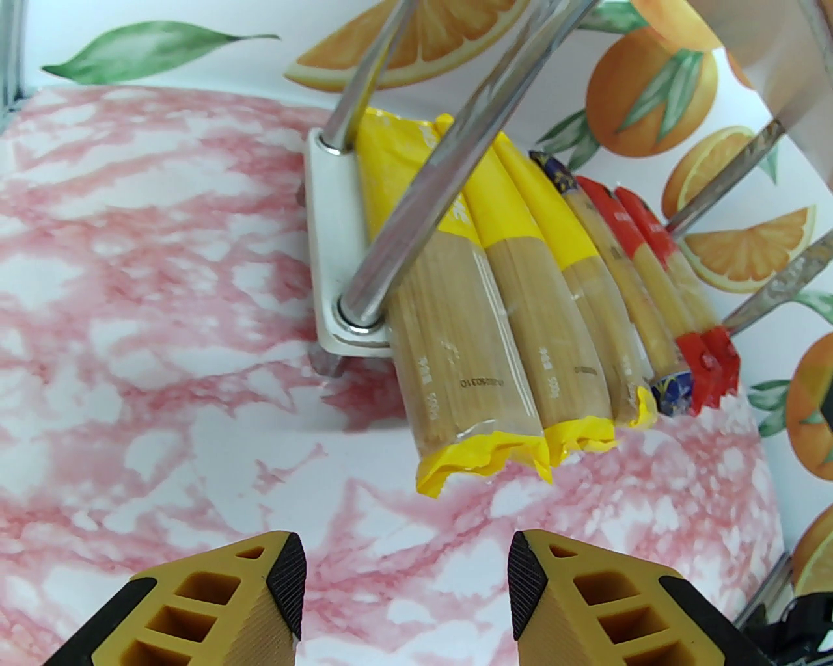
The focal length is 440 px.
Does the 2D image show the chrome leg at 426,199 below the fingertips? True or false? false
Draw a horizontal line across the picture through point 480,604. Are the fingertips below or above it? above
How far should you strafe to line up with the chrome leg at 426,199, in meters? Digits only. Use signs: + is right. +0.018
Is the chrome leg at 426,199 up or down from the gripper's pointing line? up
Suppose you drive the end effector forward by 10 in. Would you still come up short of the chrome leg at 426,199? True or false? false
